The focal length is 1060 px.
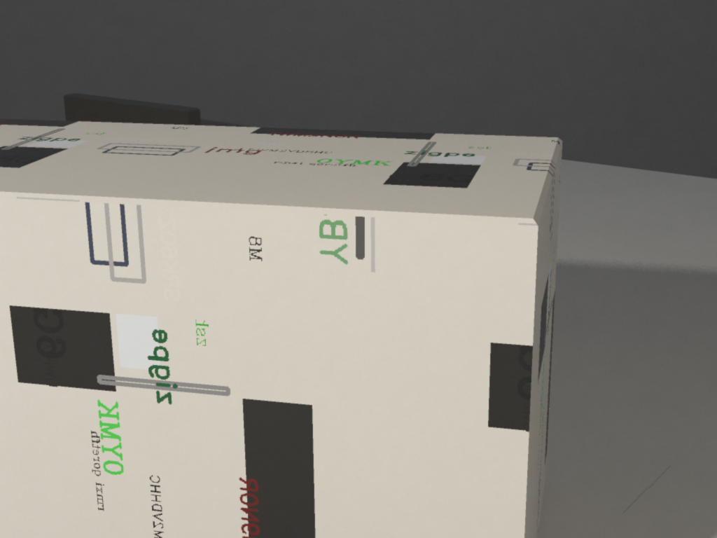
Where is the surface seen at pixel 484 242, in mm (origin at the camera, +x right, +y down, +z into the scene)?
(18, -4, 152)

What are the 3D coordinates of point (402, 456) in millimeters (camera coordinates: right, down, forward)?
(7, 29, 165)

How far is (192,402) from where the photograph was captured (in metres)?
0.171

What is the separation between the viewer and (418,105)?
9.489ft

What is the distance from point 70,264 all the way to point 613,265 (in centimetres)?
25.4

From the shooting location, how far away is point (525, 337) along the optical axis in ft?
0.508

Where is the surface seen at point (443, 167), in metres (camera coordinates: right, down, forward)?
(0.015, -0.017, 0.183)

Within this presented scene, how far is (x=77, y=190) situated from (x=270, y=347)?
40 mm

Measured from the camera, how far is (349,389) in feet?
0.538

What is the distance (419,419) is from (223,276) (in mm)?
37

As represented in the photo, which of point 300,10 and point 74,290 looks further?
point 300,10

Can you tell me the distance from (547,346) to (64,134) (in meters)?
0.106

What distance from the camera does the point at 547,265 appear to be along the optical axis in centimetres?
18.4

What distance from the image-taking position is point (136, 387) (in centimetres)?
17.3

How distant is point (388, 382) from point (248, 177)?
0.043 meters

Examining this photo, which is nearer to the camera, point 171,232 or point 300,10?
point 171,232

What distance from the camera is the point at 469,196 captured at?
0.163m

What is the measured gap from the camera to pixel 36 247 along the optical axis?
169mm

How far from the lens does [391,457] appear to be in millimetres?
166
